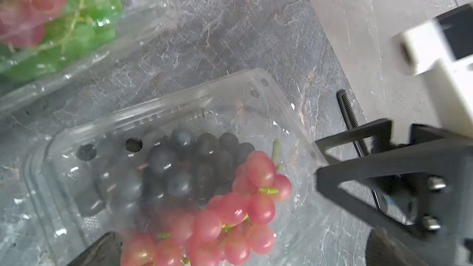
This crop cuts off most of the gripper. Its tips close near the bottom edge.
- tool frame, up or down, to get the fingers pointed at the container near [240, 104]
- Down.
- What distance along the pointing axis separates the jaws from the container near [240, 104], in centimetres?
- 19.2 centimetres forward.
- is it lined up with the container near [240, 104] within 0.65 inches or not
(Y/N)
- N.
